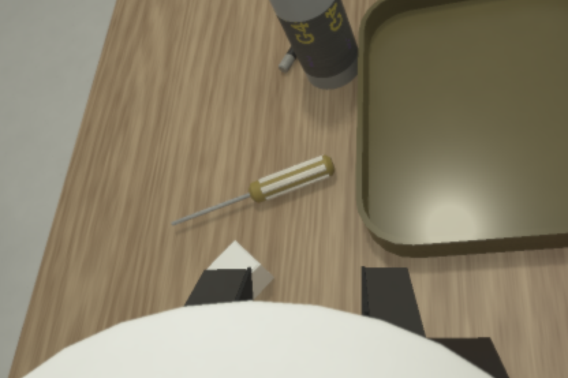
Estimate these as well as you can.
**How should I move — left/right, up/down — so the gripper aims at the tray @ (493, 118) in cm?**
11.6 cm right, 0.5 cm up.

**how far is the cube @ (243, 261) away from the gripper tips
Answer in cm.**
23.1 cm.

**relative position of point (275, 299) wrt fingertips in gripper coords
Answer in cm.**
3.6 cm left, 10.9 cm down, 21.4 cm forward.

